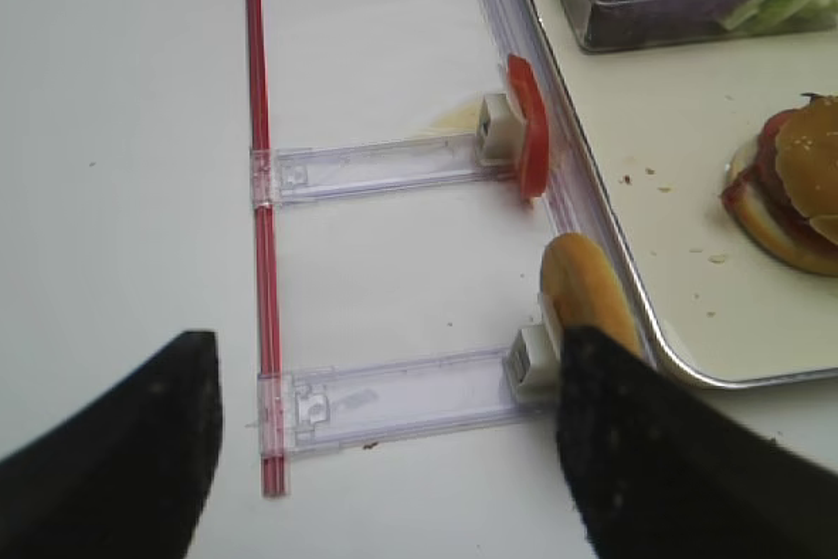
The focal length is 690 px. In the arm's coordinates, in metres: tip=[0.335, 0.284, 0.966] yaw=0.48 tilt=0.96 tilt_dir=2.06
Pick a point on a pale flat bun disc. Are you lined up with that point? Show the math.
Pale flat bun disc: pixel (586, 284)
Going straight down, the gripper lands at: (390, 553)
Error right in the picture: about 0.072 m
Error up in the picture: about 0.076 m
Picture right, in the arm's axes = (cos(yaw), sin(yaw)) = (cos(0.48), sin(0.48)) = (0.887, 0.462)
Picture up, in the arm's axes = (-sin(yaw), cos(yaw)) = (-0.462, 0.887)
Move = error right * picture right + error up * picture up = 0.072 * (0.887, 0.462) + 0.076 * (-0.462, 0.887) = (0.029, 0.101) m
New position = tip + move = (0.335, 0.284) + (0.029, 0.101) = (0.364, 0.385) m
Length of the move = sqrt(0.029^2 + 0.101^2) = 0.105 m
Lined up (within 0.02 m)? 0.105 >= 0.02, so no
